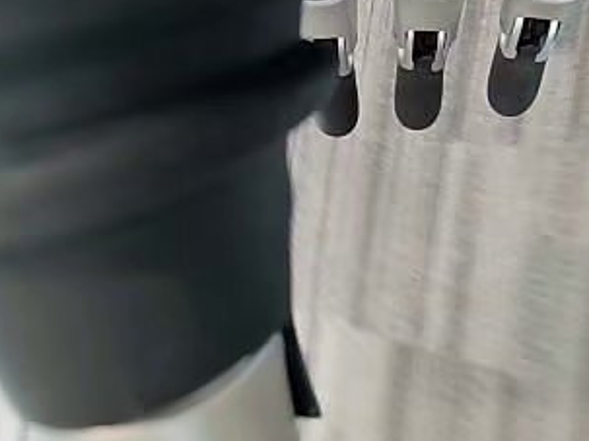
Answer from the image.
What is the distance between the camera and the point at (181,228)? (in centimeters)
It's about 5.6 centimeters away.
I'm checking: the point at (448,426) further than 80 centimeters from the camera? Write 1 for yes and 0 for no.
0
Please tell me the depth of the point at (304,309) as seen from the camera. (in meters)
I'd say 0.760 meters.
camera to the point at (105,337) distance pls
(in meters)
I'd estimate 0.058 meters.
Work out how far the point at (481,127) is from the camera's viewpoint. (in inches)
The depth is 24.0 inches.
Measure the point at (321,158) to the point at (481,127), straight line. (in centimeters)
Looks like 20.8 centimeters.
